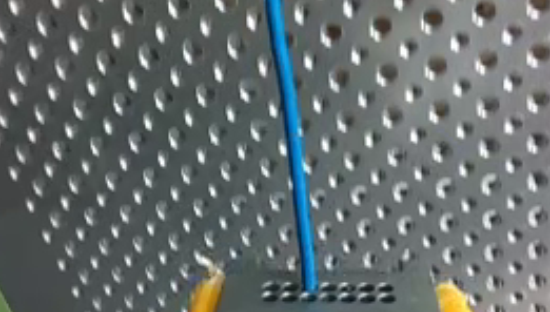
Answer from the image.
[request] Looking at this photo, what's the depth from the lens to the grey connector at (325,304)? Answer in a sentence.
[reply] From where the picture was taken, the grey connector at (325,304) is about 11.7 cm away.
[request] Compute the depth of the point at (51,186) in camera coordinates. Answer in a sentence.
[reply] In camera coordinates, the point at (51,186) has a depth of 33.0 cm.
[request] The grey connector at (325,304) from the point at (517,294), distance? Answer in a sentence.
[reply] The estimated distance from the point at (517,294) to the grey connector at (325,304) is 23.2 cm.
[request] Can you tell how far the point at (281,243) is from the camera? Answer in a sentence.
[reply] From the lens, the point at (281,243) is about 32.2 cm away.
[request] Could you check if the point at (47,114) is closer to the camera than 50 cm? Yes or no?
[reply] yes
